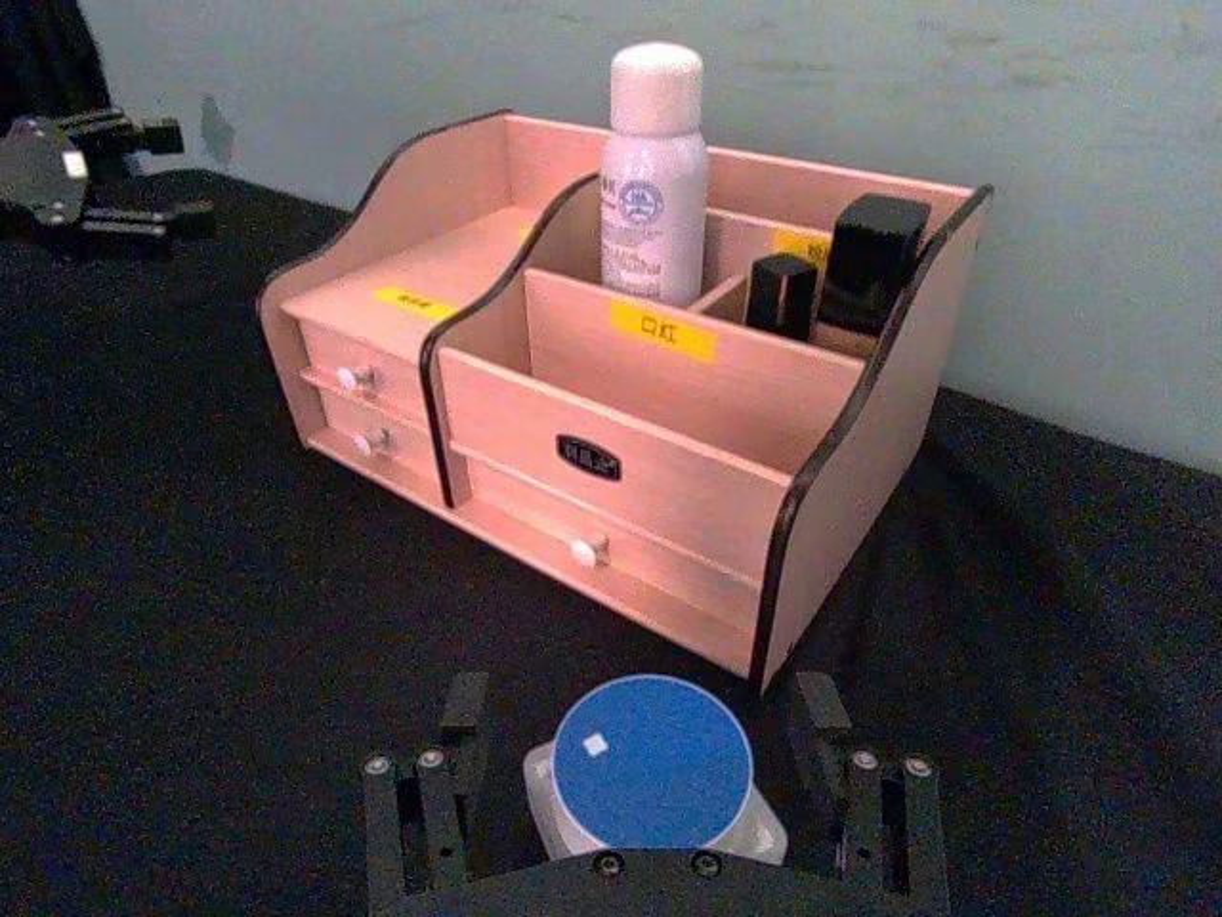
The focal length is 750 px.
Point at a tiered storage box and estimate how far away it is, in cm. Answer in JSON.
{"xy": [631, 461], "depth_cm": 27.4}
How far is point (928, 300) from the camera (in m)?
0.282
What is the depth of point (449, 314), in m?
0.352
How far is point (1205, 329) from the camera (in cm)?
36.1
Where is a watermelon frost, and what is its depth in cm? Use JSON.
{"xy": [652, 765], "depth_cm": 19.9}
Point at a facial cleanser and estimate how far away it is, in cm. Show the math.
Pixel: (655, 180)
Edge pixels: (653, 42), (653, 298)
Span in the image = 298 - 42 = 256 px
Actual span: about 9.6 cm
Distance from the camera = focal length * actual span / span in the image = 750 * 9.6 / 256 = 28.1 cm
